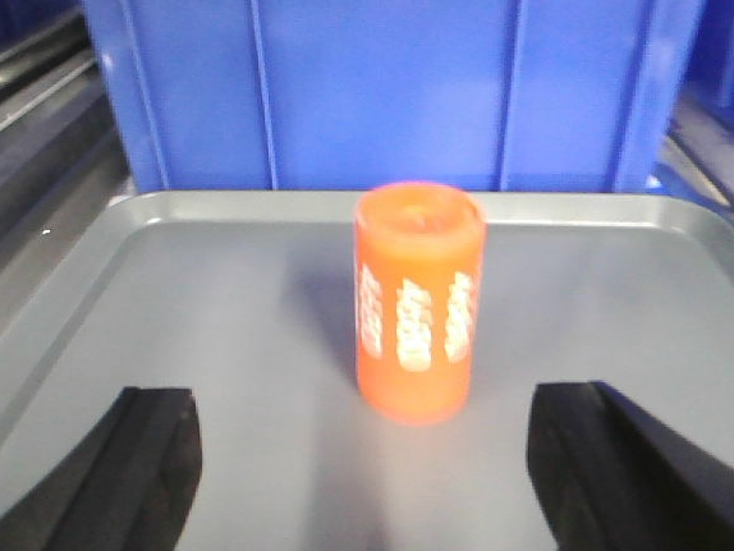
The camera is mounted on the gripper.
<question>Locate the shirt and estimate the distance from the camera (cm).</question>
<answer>I can't find the shirt in this picture.</answer>
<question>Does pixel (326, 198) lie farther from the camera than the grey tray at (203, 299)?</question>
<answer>Yep</answer>
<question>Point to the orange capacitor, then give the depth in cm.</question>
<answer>(418, 302), 21.5 cm</answer>
